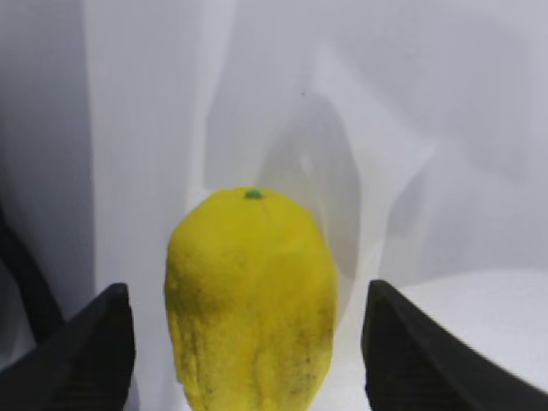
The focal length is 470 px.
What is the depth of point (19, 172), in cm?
19.8
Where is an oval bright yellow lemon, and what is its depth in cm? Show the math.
Location: (252, 314)
Edges: (167, 315), (337, 315)
Apparent size = 337 - 167 = 170 px
Physical size ≈ 4.6 cm
Depth = focal length · physical size / apparent size = 470 · 4.6 / 170 = 12.7 cm
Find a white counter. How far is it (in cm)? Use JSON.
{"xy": [422, 145], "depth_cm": 12.3}
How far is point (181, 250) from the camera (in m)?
0.123
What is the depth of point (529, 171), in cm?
11.3
